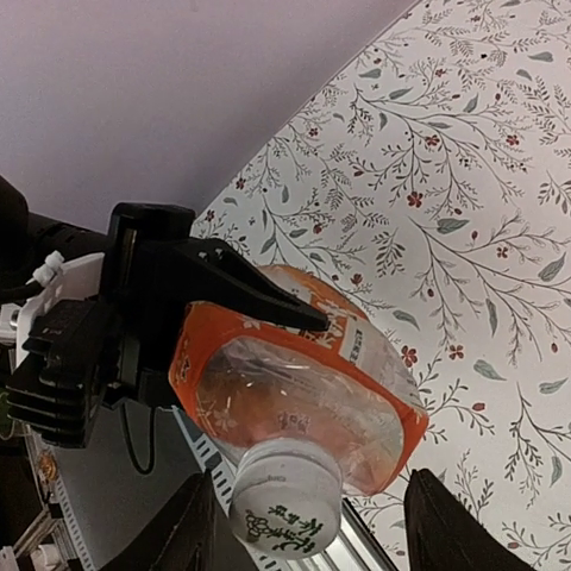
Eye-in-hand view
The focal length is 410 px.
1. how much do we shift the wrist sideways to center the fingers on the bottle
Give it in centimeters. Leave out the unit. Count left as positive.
-0.4
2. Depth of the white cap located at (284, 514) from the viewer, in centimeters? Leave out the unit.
8.9
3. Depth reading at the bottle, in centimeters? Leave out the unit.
13.0
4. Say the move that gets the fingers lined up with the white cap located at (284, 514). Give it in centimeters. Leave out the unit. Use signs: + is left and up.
0.6, -0.2
